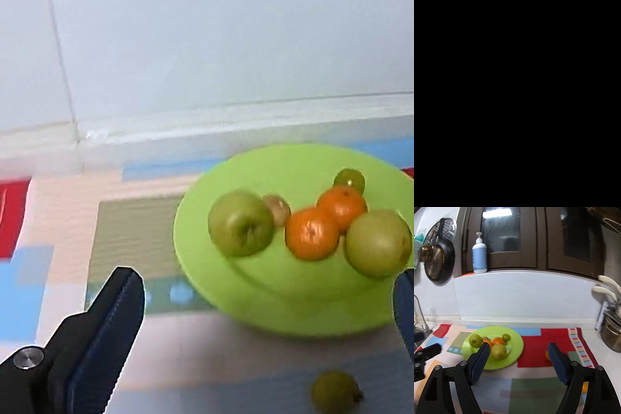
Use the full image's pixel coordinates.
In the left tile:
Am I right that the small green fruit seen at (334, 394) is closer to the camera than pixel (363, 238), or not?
Yes.
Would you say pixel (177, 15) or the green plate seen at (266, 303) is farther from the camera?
Pixel (177, 15).
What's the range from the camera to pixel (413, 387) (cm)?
~22.8 cm.
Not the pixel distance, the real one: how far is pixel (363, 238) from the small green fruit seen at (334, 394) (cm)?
~11.2 cm.
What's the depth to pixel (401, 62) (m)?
~0.381 m.
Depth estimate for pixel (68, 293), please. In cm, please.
~31.7 cm.
